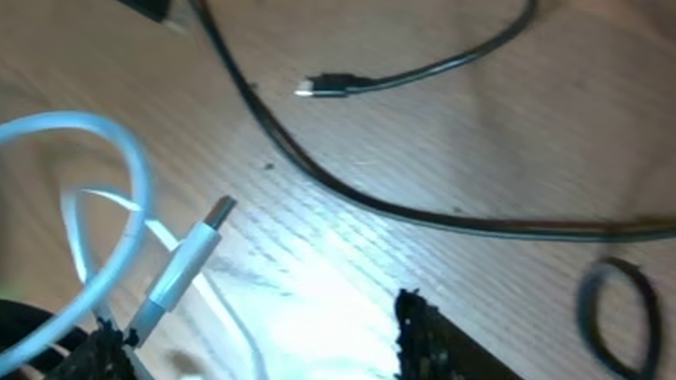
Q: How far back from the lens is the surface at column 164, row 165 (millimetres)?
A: 332 millimetres
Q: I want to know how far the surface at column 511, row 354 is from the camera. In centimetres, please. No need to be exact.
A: 28 centimetres
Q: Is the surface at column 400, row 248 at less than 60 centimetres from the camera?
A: Yes
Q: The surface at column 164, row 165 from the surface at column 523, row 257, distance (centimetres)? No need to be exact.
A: 20 centimetres
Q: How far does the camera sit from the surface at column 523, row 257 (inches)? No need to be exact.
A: 11 inches
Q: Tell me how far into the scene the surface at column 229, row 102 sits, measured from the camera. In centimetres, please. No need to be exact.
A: 31 centimetres
